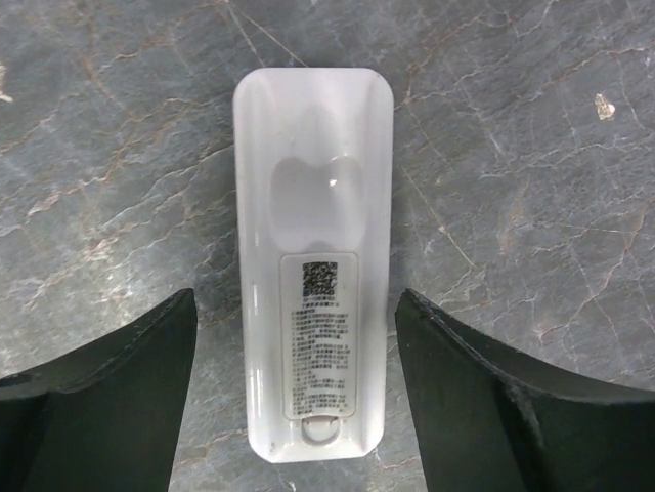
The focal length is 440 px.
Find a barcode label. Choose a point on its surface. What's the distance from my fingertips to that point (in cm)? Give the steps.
Where the fingertips would meet: pixel (297, 297), depth ≈ 15.0 cm
Barcode label: pixel (317, 276), depth ≈ 13.7 cm
Forward = object depth - fingertip depth = 13.7 - 15.0 = -1.3 cm
Right of the fingertips ≈ 0.7 cm
Down from the fingertips ≈ -0.8 cm
Straight-line distance = √(forward² + right² + down²) = √((-1.3)² + 0.7² + (-0.8)²) = 1.7 cm
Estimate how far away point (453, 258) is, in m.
0.163
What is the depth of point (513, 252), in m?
0.164
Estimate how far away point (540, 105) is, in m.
0.154
